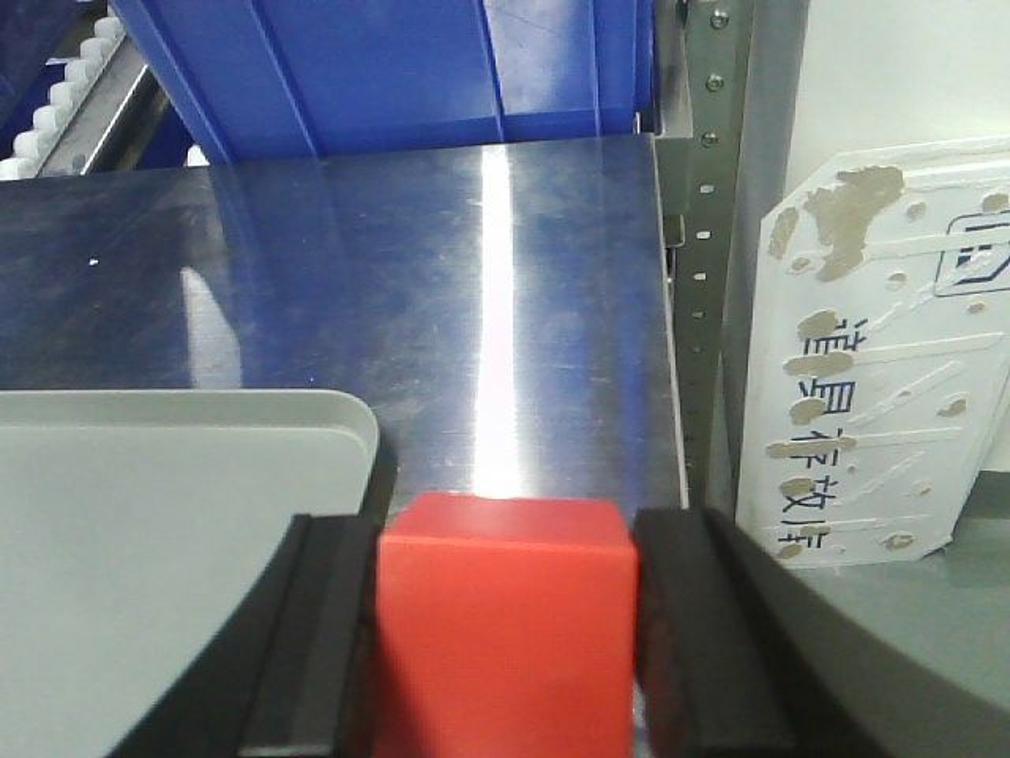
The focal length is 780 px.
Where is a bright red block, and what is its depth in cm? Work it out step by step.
Location: (507, 616)
Edge pixels: (377, 624), (633, 630)
Size in pixels = sqrt((633 - 377)^2 + (630 - 624)^2) = 256 px
Physical size: about 3.1 cm
Depth = focal length * physical size / size in pixels = 780 * 3.1 / 256 = 9.4 cm
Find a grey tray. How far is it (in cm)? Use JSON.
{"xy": [157, 504], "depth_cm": 34.2}
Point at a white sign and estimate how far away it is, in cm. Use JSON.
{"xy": [884, 349], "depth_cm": 86.1}
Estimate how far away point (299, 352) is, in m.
0.40
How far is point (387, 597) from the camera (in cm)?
9.6
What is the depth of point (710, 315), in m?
0.74
